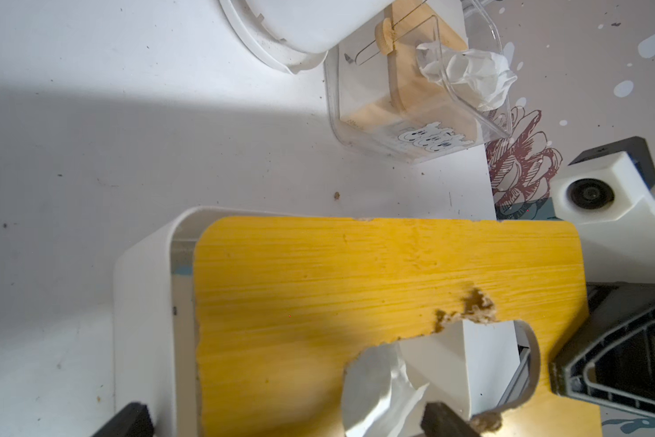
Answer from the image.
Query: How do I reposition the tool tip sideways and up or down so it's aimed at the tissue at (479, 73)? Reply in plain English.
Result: Move 5.6 inches to the right and 3.7 inches up.
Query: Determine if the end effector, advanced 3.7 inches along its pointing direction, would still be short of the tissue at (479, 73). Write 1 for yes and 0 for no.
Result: 1
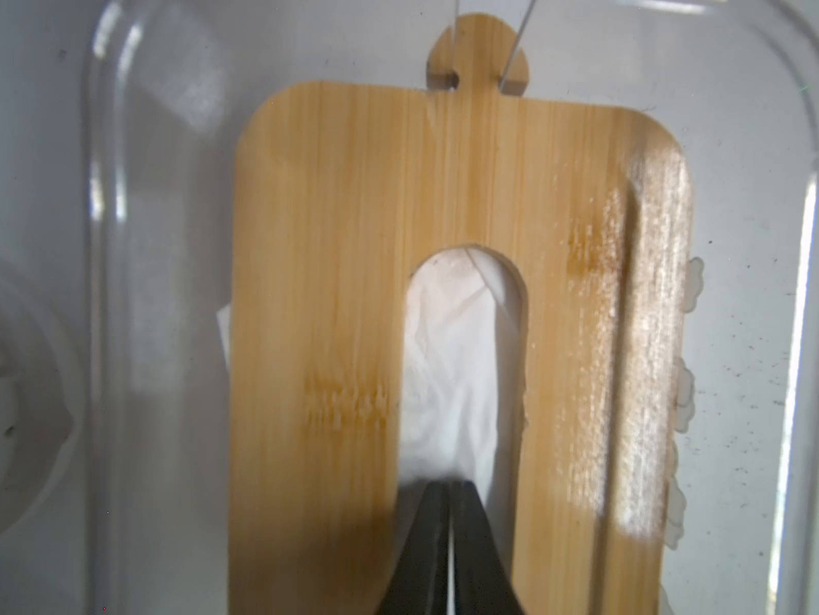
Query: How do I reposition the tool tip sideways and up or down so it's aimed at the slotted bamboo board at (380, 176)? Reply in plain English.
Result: Move 0.7 inches to the left and 2.9 inches up.
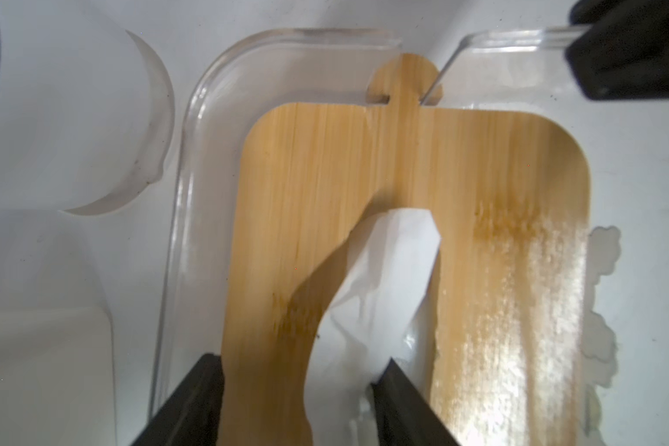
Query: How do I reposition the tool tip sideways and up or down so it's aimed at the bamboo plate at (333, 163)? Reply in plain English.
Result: Move 0.5 inches to the right and 2.1 inches up.
